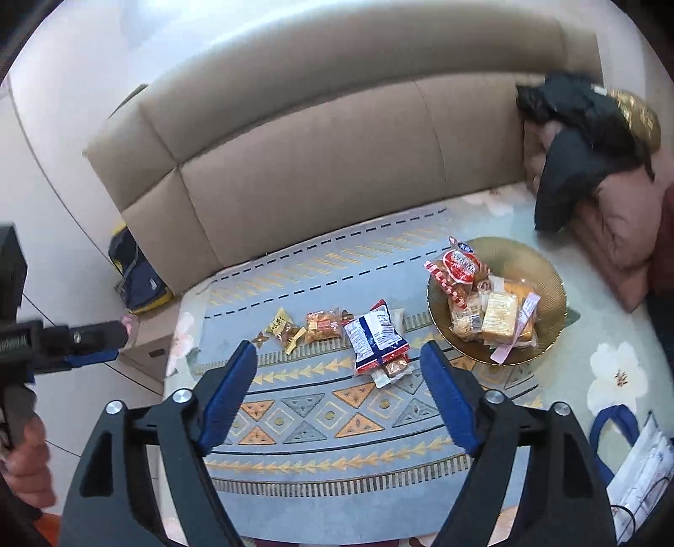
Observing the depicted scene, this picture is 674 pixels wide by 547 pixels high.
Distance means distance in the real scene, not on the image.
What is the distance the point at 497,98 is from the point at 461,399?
0.766 m

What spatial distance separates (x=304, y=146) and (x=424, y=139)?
0.296m

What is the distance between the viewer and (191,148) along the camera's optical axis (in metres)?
0.533

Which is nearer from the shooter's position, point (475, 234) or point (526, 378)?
point (526, 378)

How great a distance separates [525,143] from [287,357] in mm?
863

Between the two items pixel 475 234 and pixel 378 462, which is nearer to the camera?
pixel 378 462

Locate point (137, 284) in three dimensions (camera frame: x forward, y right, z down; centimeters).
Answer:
(86.2, -83.6, 2.8)

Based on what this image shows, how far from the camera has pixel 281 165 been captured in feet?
1.862

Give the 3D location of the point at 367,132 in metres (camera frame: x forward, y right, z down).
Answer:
(0.535, 0.074, -0.340)

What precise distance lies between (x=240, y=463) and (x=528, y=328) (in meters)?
0.575

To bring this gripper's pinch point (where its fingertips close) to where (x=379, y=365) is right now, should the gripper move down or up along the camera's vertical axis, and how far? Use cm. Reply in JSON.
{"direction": "down", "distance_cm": 10.9}

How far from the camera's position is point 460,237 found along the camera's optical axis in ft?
1.893

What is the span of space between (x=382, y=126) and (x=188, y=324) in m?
0.739

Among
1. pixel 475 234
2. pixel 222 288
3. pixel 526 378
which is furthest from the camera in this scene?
pixel 222 288

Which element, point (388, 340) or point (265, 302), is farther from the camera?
point (265, 302)

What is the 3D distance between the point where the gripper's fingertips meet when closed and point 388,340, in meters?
0.307

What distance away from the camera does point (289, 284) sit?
64.1 cm

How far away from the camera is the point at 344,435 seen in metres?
0.383

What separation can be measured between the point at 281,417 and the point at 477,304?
1.346 feet

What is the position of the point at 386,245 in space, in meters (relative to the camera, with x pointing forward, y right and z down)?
(0.628, 0.125, -0.078)

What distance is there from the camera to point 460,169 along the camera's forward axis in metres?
0.607

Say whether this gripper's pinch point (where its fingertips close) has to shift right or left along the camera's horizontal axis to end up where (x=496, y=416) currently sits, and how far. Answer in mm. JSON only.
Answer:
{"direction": "right", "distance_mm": 52}

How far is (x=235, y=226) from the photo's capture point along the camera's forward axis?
0.654 metres

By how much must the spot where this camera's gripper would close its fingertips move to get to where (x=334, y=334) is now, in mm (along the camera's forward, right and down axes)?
(376, -3, 76)

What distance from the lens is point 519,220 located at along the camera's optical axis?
1.827ft

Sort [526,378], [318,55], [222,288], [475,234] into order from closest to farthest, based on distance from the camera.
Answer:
[526,378], [318,55], [475,234], [222,288]

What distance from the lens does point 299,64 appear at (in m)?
0.442
